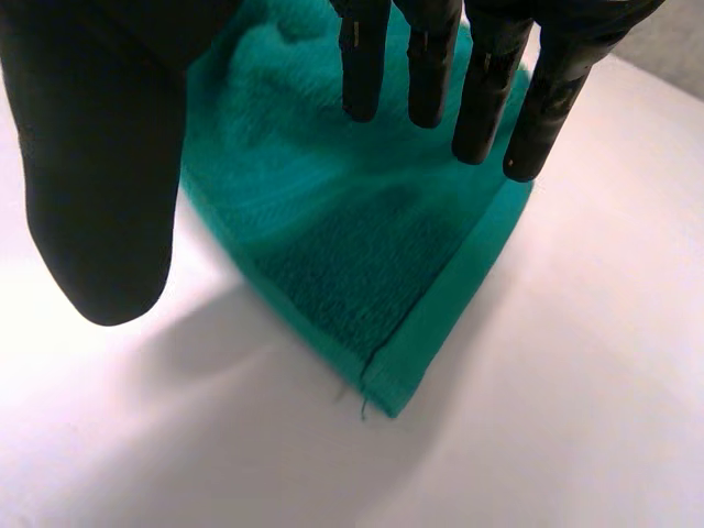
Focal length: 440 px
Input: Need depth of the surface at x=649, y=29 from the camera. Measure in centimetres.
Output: 52.8 centimeters
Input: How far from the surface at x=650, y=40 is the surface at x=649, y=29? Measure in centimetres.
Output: 1.3 centimeters
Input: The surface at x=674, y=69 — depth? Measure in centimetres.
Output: 52.3 centimeters
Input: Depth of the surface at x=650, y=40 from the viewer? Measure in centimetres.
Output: 53.4 centimeters
